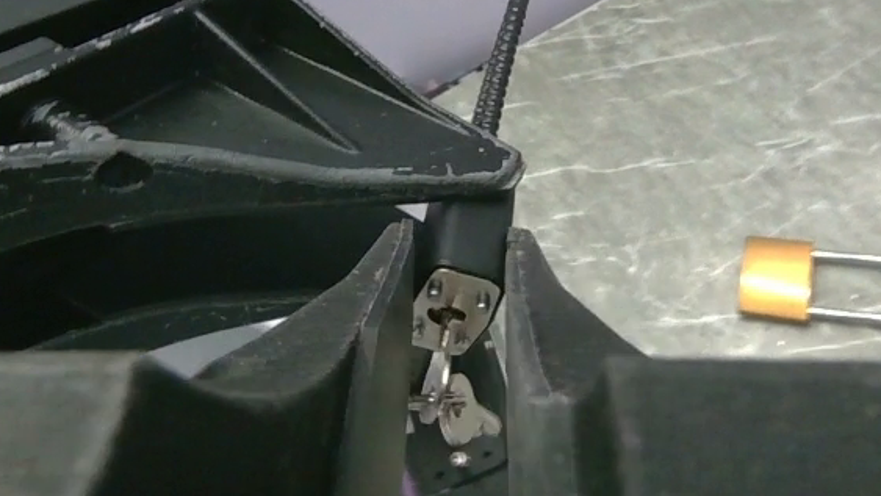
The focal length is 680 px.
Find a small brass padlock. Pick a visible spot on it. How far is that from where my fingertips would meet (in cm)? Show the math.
Where the fingertips would meet: pixel (463, 240), depth ≈ 14.9 cm
Small brass padlock: pixel (778, 263), depth ≈ 46.8 cm
Forward = object depth − fingertip depth = 46.8 − 14.9 = 31.9 cm
Right of the fingertips ≈ 20.5 cm
Down from the fingertips ≈ 5.6 cm
Distance = √(forward² + right² + down²) = √(31.9² + 20.5² + 5.6²) = 38.3 cm
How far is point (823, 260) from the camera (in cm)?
47.3
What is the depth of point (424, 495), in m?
0.50
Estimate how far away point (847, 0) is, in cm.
56.2
